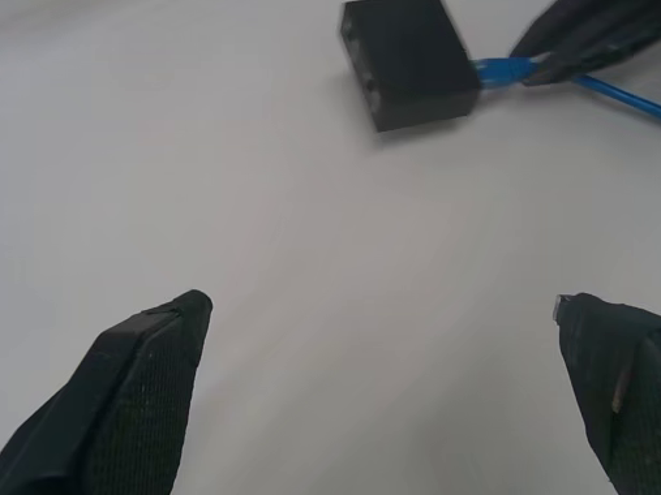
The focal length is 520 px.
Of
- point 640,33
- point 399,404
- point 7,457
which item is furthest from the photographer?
point 640,33

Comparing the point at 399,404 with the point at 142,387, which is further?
the point at 399,404

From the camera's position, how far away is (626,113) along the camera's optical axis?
0.238m

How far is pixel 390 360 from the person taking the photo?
16.8 centimetres

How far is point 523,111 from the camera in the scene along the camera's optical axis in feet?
0.795

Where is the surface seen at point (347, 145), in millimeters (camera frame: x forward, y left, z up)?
(238, -8, 47)

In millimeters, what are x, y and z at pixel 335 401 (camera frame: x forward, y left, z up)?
(160, -2, -49)

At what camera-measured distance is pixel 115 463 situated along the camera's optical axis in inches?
2.47

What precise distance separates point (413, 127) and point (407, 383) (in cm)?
12.8

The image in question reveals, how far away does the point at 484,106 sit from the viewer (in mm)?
246

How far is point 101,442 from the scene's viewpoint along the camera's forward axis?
0.060 metres

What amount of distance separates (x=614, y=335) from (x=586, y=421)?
1.9 cm

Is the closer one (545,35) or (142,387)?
(142,387)

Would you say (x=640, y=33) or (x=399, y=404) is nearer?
(x=399, y=404)

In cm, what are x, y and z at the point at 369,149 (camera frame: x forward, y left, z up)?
(23.6, -1.8, 4.5)

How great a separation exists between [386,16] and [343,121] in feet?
0.168

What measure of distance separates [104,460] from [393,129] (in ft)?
0.675

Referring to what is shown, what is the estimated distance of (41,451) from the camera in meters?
0.058

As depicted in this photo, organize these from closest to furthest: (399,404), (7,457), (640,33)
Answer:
(7,457), (399,404), (640,33)

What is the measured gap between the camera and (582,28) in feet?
0.738

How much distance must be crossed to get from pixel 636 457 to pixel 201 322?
0.252 feet

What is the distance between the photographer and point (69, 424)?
0.060m

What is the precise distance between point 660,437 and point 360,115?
205 mm
